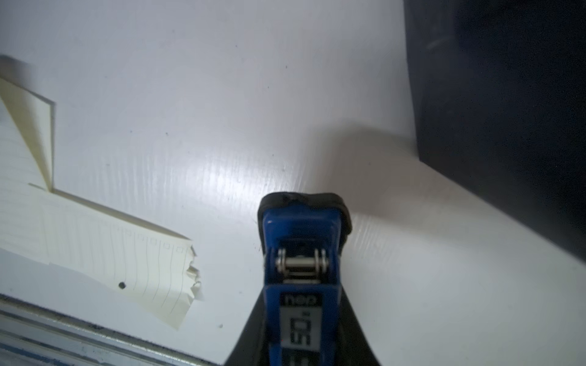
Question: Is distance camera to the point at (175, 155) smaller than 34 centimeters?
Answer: yes

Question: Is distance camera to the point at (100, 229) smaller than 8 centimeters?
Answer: no

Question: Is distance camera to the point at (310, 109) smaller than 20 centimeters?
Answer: yes

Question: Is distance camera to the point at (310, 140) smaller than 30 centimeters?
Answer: yes

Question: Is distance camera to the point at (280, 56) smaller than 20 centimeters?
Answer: yes

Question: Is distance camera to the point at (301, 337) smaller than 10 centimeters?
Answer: yes

